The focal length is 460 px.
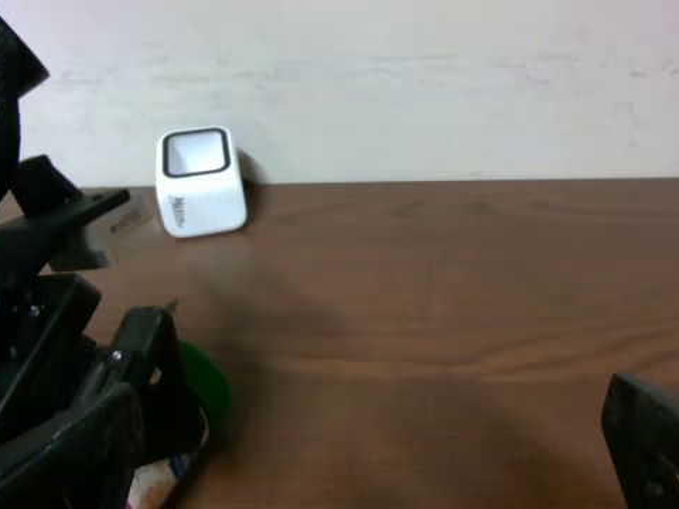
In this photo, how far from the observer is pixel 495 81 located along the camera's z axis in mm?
519

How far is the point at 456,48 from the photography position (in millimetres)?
507

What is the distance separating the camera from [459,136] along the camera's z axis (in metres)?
0.557

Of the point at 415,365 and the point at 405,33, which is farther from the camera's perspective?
the point at 405,33

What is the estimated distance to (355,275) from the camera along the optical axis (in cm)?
42.4

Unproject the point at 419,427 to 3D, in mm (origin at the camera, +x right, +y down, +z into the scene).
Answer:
(49, 106, 278)

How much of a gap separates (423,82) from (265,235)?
0.255m

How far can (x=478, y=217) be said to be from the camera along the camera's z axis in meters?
0.500

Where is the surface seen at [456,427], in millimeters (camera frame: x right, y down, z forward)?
(71, 106, 276)

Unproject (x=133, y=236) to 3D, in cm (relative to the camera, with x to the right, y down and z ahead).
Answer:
(-10.0, -0.9, 22.8)

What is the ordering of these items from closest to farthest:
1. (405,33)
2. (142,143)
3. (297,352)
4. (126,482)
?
(126,482) < (297,352) < (405,33) < (142,143)

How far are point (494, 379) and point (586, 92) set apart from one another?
1.269 feet

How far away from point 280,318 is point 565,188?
38.9cm

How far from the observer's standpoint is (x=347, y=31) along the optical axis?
1.681 ft

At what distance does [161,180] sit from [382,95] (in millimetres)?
267

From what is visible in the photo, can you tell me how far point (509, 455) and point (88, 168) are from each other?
24.76 inches

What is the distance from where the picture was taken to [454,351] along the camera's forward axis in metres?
0.330

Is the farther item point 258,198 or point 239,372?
point 258,198

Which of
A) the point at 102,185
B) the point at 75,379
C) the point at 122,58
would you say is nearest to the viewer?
the point at 75,379

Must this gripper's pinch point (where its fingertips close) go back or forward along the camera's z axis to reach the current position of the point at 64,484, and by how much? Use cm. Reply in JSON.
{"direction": "back", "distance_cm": 2.0}

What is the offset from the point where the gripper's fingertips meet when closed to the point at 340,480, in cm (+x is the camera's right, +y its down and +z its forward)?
(-0.4, 9.0, 15.9)

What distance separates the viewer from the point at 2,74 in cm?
14.2

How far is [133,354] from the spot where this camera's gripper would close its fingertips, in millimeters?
113

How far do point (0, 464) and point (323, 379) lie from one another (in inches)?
10.26

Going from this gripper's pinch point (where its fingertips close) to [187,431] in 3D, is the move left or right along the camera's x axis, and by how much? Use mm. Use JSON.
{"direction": "left", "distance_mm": 74}

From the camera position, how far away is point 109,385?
16.5cm

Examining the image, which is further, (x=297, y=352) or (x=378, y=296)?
(x=378, y=296)
